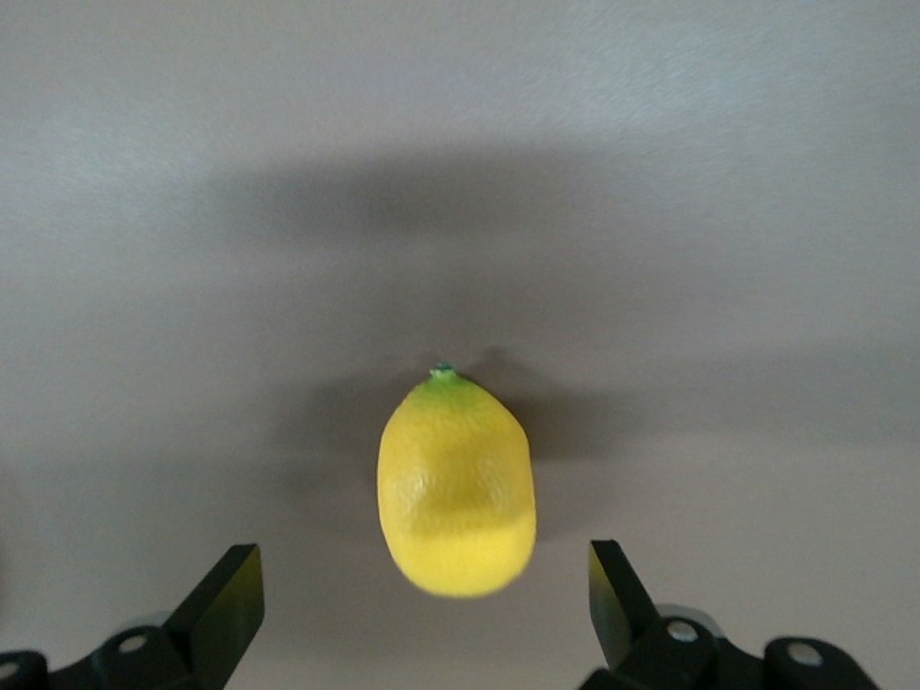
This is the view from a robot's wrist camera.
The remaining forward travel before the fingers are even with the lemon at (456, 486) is 3.1 centimetres.
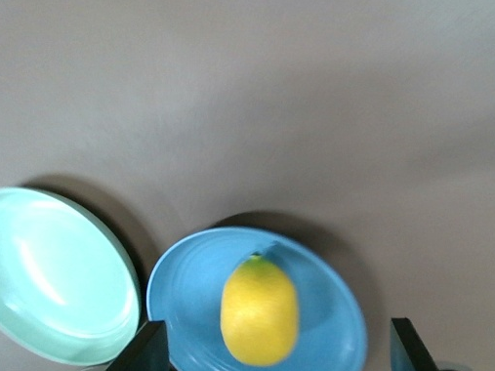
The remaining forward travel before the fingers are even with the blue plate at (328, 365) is 16.3 centimetres.
